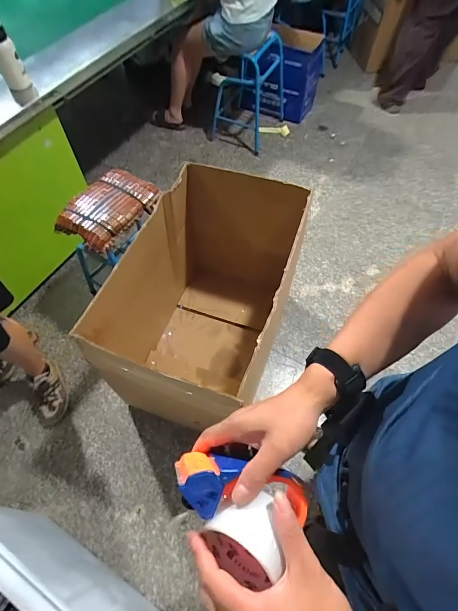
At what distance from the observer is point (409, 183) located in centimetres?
228.4

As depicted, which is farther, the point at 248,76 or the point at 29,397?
the point at 248,76

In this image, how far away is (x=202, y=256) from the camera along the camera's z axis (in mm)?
1488

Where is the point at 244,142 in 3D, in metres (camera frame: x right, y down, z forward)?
(0.093, -0.984, 2.151)

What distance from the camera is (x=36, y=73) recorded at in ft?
3.96

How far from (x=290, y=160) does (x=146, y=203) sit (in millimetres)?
1273

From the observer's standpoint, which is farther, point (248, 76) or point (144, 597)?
point (248, 76)

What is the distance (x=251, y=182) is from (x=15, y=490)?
4.620 ft

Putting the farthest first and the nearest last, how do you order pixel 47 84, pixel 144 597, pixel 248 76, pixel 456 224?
pixel 456 224
pixel 248 76
pixel 47 84
pixel 144 597

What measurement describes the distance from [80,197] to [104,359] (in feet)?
2.20

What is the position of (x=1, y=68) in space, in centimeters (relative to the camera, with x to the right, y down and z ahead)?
(-77.4, -79.7, 120.9)

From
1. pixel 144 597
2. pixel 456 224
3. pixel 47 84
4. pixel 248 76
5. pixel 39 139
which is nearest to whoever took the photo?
pixel 144 597

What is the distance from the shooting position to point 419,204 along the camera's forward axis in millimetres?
2254

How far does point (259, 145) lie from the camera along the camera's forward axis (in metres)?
2.19

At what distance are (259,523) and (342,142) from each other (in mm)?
2659

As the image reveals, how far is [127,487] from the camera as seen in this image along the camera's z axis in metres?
1.20

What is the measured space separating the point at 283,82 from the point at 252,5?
0.73 meters

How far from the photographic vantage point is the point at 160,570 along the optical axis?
1.07m

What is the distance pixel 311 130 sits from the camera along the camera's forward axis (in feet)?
8.12

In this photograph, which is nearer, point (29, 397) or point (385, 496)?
point (385, 496)

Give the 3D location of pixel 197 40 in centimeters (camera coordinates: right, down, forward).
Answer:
(-13.9, -114.5, 156.9)

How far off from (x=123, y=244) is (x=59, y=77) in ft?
1.87

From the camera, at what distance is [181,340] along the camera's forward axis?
1475 millimetres
